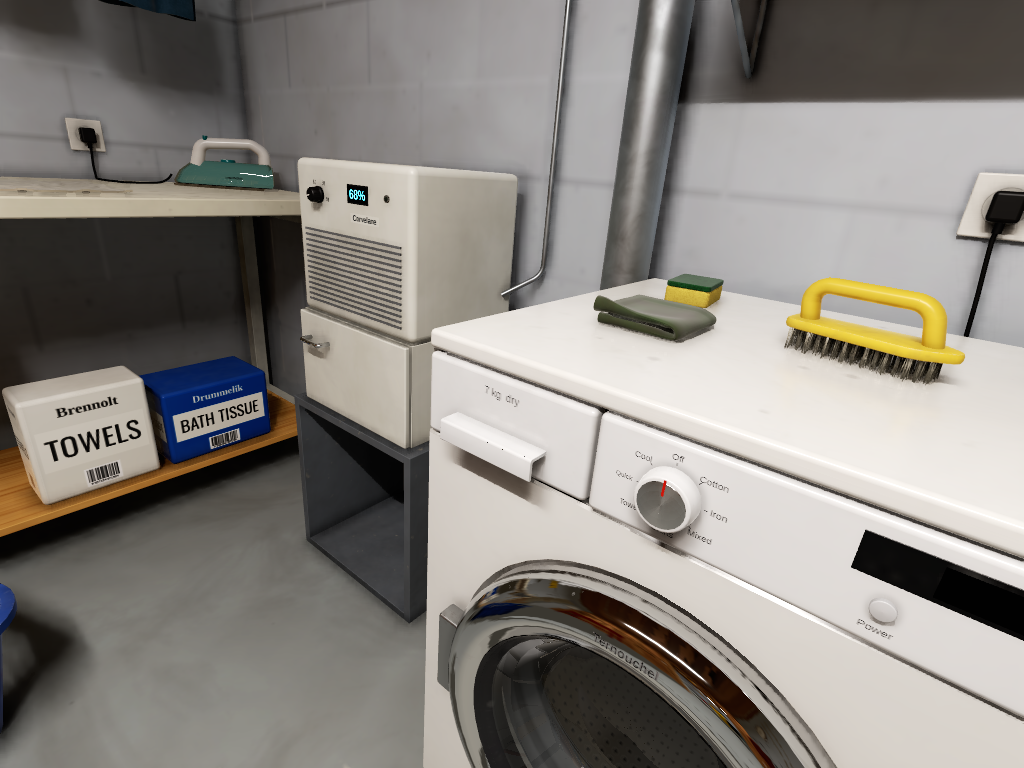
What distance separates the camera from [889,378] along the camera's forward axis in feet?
1.75

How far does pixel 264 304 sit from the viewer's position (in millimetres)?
2101

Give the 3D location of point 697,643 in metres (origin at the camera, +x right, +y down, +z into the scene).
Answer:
(0.155, 0.216, 0.441)

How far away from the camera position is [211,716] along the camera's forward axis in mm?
1020

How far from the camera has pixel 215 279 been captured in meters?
1.93

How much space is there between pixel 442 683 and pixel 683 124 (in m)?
0.99

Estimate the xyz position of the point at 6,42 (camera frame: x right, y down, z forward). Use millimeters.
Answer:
(-1304, -881, 1366)

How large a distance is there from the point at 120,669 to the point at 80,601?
0.883 ft

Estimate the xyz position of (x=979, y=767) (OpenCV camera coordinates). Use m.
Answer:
(0.307, 0.252, 0.348)

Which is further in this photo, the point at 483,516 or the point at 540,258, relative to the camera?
the point at 540,258

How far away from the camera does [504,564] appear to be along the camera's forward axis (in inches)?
23.60

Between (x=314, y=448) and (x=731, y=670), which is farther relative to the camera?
(x=314, y=448)

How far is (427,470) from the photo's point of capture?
1.15 metres

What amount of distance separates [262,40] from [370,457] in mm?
1369

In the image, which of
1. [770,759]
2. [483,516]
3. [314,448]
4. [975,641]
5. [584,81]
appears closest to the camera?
[975,641]

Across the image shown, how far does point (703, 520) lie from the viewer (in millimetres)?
425

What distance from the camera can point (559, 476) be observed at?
20.06 inches

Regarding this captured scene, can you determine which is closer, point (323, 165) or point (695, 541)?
point (695, 541)

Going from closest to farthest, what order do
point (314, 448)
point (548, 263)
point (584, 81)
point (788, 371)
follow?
point (788, 371) → point (584, 81) → point (548, 263) → point (314, 448)

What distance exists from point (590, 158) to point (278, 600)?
4.107 ft

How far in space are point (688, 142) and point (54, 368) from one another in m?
1.91

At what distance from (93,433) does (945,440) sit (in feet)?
5.50

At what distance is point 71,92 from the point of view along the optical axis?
4.883 feet
